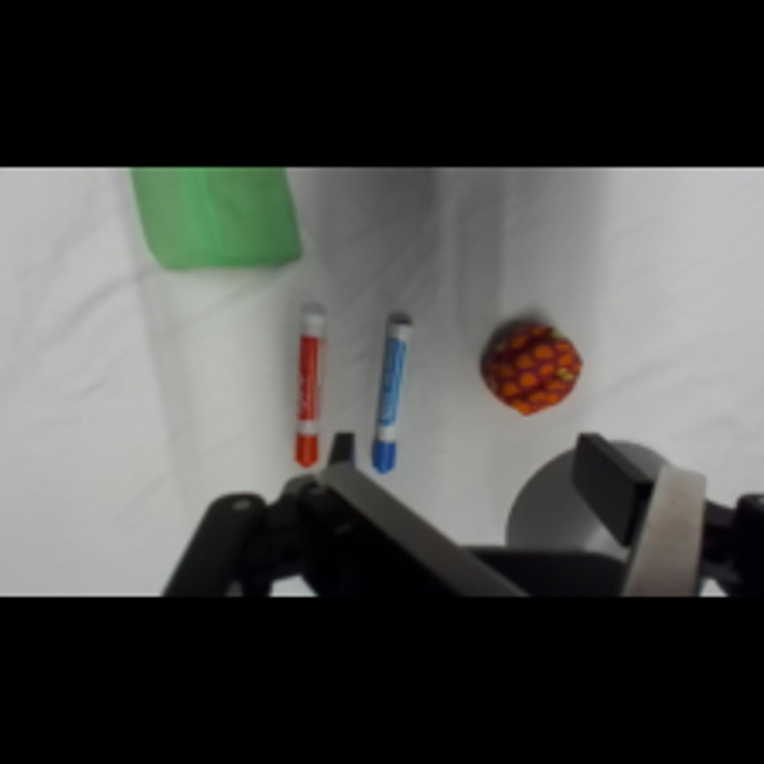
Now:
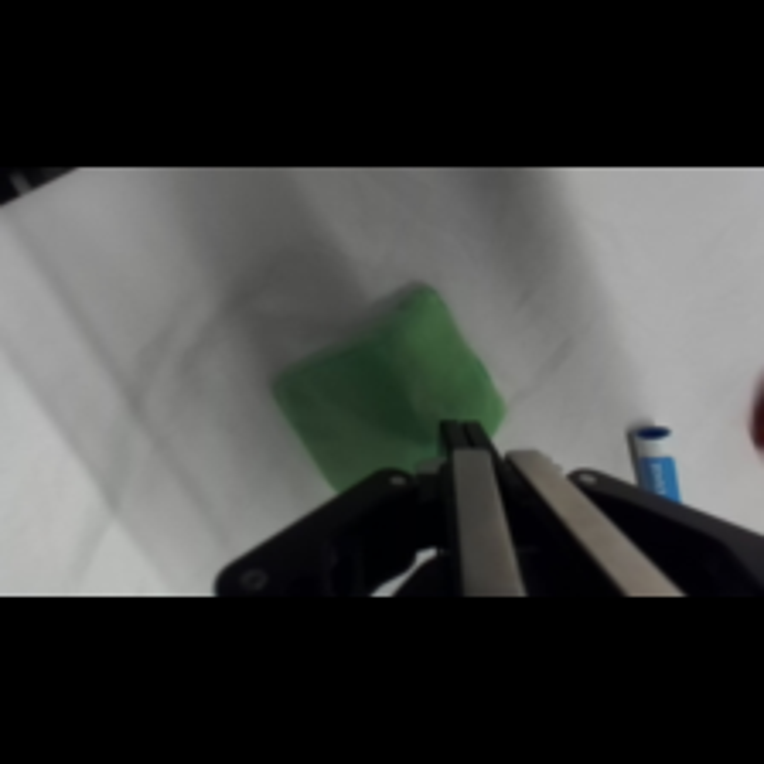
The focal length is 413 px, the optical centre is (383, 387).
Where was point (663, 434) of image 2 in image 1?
[406, 323]
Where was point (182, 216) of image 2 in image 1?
out of view
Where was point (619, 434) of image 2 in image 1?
[381, 316]
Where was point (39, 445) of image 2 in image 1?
out of view
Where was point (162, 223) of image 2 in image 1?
out of view
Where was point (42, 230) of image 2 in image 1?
out of view
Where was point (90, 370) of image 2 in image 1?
out of view
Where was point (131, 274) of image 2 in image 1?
out of view
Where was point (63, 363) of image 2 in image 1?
out of view
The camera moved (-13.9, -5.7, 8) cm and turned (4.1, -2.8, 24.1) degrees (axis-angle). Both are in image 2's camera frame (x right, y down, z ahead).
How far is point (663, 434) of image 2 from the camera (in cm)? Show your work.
Match in image 1: (406, 323)
Lens distortion: small
Corrected for the turn = (406, 323) rotated by (-4.1, 2.8, -24.1) degrees = (404, 344)
Disparity in x = 404 − 663 = -259 px
Pixels from centre = 404 − 383 = 21 px
Depth = (focal length × move right − pixels from centre × move ahead) ÷ disparity = (413 × (-13.9) − 21 × 8) ÷ (-259) = (-5740.7 − 168) ÷ (-259) = -5908.7 ÷ (-259) = 22.8 cm
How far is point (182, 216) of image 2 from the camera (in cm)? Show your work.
Match in image 1: out of view, so can't triangulate
Estimated depth ≈ 19.1 cm
